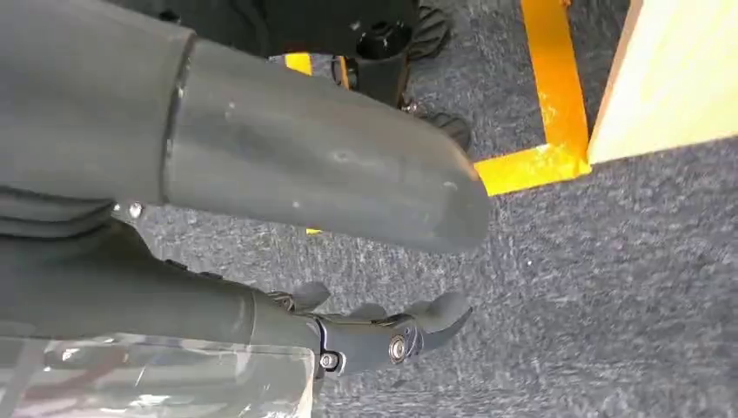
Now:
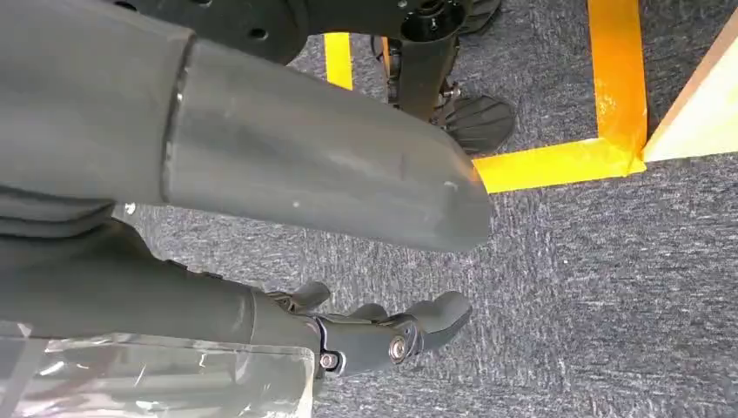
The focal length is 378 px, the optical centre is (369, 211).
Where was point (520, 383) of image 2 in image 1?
[499, 386]
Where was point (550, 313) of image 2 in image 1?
[520, 313]
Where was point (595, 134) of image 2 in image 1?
[544, 141]
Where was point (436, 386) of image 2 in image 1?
[418, 399]
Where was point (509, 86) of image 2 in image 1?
[463, 103]
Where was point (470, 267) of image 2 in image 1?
[441, 277]
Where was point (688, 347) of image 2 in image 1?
[647, 333]
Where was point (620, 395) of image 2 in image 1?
[592, 387]
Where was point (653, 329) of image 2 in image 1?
[615, 319]
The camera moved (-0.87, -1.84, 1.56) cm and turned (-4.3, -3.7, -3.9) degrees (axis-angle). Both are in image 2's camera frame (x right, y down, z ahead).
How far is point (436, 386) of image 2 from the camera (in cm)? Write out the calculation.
In image 1: (418, 399)
Lens distortion: small
Corrected for the turn = (418, 399) rotated by (4.3, 3.7, 3.9) degrees = (429, 370)
Shift in y = 370 - 386 = -16 px
Pixels from centre = 370 - 211 = 159 px
Depth = (focal length * move down - pixels from centre * move ahead) / shift = (378 * (-1.84) - 159 * 1.56) / (-16) = (-695.52 - 248.04) / (-16) = -943.56 / (-16) = 59.0 cm
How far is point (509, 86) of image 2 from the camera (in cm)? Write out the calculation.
In image 1: (463, 103)
Lens distortion: small
Corrected for the turn = (463, 103) rotated by (4.3, 3.7, 3.9) degrees = (501, 77)
Shift in y = 77 - 86 = -9 px, too small to triangulate
Depth: about 56.1 cm
